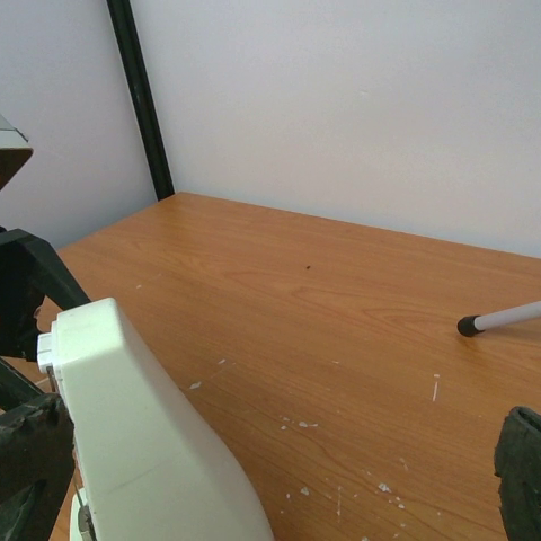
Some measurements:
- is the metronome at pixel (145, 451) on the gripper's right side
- no
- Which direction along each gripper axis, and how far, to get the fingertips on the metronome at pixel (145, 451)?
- 2.1 inches left; 2.6 inches down; 1.8 inches forward
